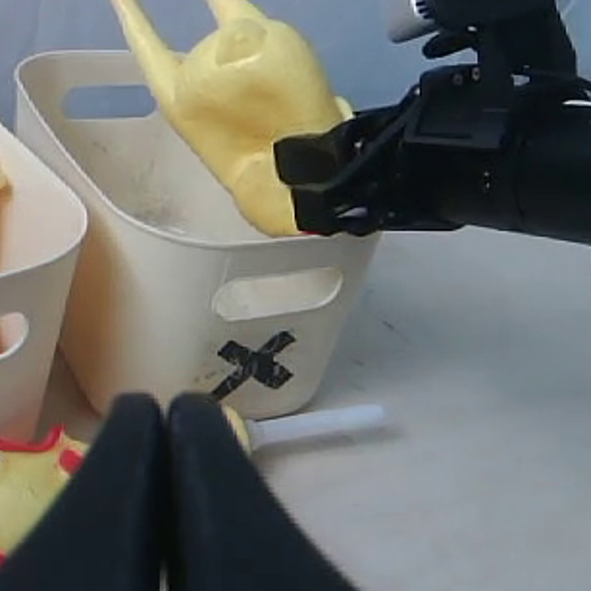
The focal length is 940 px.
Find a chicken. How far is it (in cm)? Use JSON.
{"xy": [251, 87], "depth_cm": 46.8}
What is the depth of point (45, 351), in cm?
46.6
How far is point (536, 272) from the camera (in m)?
0.798
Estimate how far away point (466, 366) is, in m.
0.662
